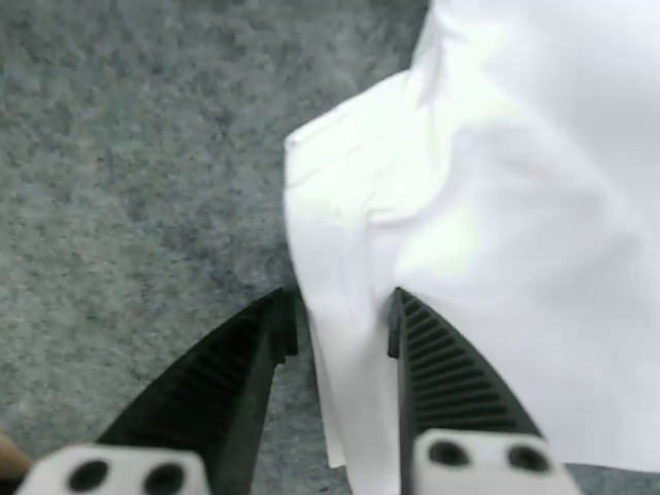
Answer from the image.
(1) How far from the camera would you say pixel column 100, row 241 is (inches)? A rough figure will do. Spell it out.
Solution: Five inches
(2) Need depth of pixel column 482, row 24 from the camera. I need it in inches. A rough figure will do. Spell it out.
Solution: Four inches
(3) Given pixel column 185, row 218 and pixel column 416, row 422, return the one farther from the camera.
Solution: Pixel column 185, row 218
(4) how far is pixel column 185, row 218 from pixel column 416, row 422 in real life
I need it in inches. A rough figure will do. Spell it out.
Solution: Three inches
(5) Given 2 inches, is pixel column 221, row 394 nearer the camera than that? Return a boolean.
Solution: False
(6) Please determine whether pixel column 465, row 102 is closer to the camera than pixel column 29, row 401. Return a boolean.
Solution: True
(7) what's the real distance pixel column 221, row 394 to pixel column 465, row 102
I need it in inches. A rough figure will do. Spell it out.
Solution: Three inches
